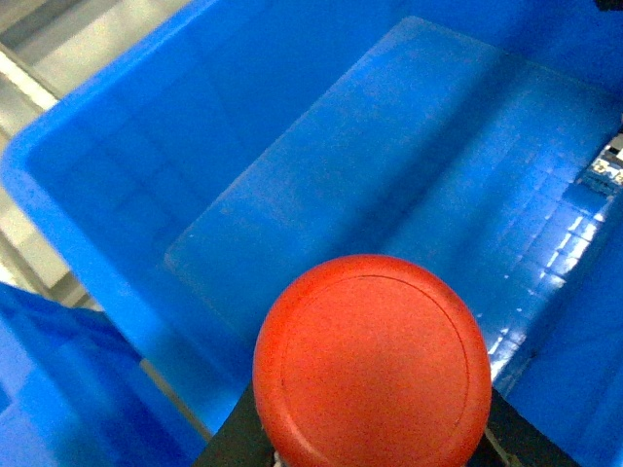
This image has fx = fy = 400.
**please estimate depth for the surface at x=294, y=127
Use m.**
about 0.402 m

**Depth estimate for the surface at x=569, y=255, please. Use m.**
about 0.320 m

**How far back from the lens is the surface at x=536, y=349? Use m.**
about 0.292 m

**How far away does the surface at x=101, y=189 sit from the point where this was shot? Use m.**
about 0.263 m

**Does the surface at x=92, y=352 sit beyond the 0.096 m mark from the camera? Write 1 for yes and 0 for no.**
1

